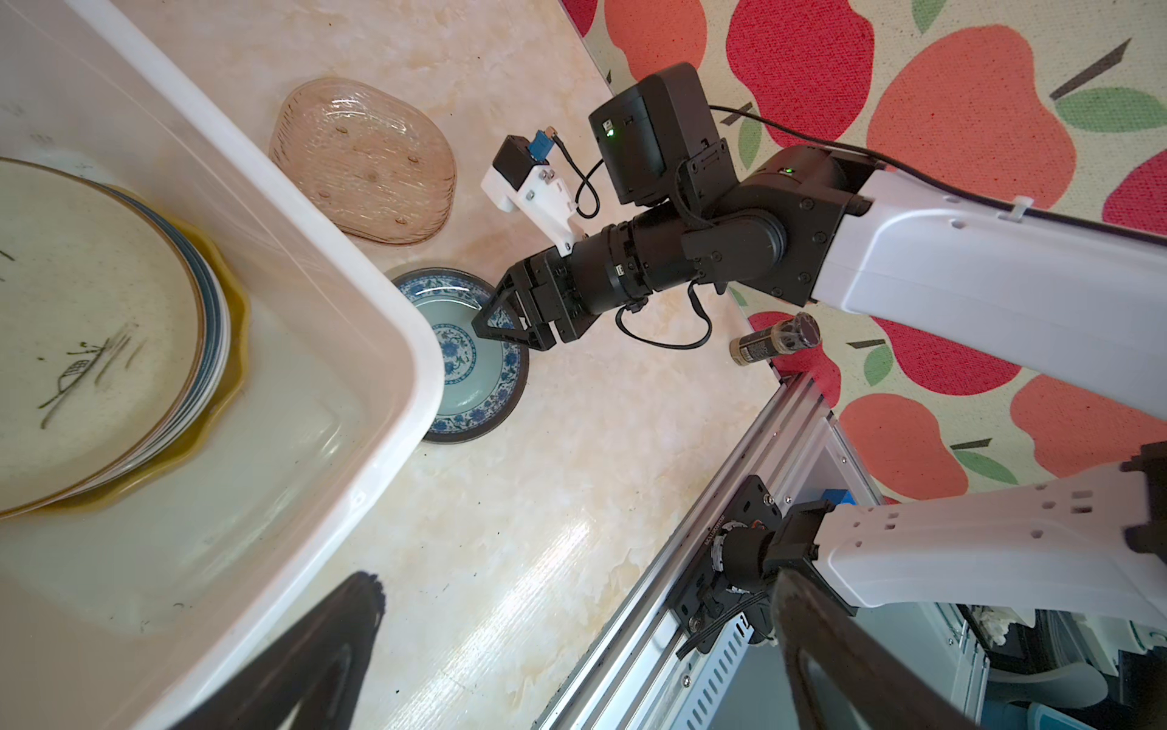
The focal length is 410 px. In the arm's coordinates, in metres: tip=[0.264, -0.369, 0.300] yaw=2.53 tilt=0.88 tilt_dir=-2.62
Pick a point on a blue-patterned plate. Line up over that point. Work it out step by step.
Blue-patterned plate: pixel (447, 295)
Where the gripper would land: (411, 524)
Error right in the picture ≈ 0.010 m
Error up in the picture ≈ 0.193 m
Picture right, in the arm's axes = (cos(yaw), sin(yaw)) = (cos(2.53), sin(2.53)) = (-0.819, 0.574)
Picture up, in the arm's axes = (-sin(yaw), cos(yaw)) = (-0.574, -0.819)
Move = error right * picture right + error up * picture up = 0.010 * (-0.819, 0.574) + 0.193 * (-0.574, -0.819) = (-0.119, -0.152) m
Goal = tip + move = (0.264, -0.369) + (-0.119, -0.152) = (0.145, -0.521) m
Distance to move = sqrt((-0.119)^2 + (-0.152)^2) = 0.193 m
Lined up before the move (within 0.02 m)? 0.193 >= 0.02, so no
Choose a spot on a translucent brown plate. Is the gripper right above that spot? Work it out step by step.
Translucent brown plate: pixel (362, 153)
Where the gripper would land: (411, 524)
Error right in the picture ≈ -0.080 m
Error up in the picture ≈ 0.311 m
Picture right, in the arm's axes = (cos(yaw), sin(yaw)) = (cos(2.53), sin(2.53)) = (-0.819, 0.574)
Picture up, in the arm's axes = (-sin(yaw), cos(yaw)) = (-0.574, -0.819)
Move = error right * picture right + error up * picture up = -0.080 * (-0.819, 0.574) + 0.311 * (-0.574, -0.819) = (-0.113, -0.301) m
Goal = tip + move = (0.264, -0.369) + (-0.113, -0.301) = (0.151, -0.670) m
Distance to move = sqrt((-0.113)^2 + (-0.301)^2) = 0.322 m
Lined up (within 0.02 m)? 0.322 >= 0.02, so no
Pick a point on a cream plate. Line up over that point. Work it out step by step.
Cream plate: pixel (103, 323)
Where the gripper would land: (411, 524)
Error right in the picture ≈ -0.191 m
Error up in the picture ≈ 0.113 m
Picture right, in the arm's axes = (cos(yaw), sin(yaw)) = (cos(2.53), sin(2.53)) = (-0.819, 0.574)
Picture up, in the arm's axes = (-sin(yaw), cos(yaw)) = (-0.574, -0.819)
Move = error right * picture right + error up * picture up = -0.191 * (-0.819, 0.574) + 0.113 * (-0.574, -0.819) = (0.092, -0.202) m
Goal = tip + move = (0.264, -0.369) + (0.092, -0.202) = (0.356, -0.571) m
Distance to move = sqrt(0.092^2 + (-0.202)^2) = 0.222 m
Lined up before the move (within 0.02 m)? 0.222 >= 0.02, so no
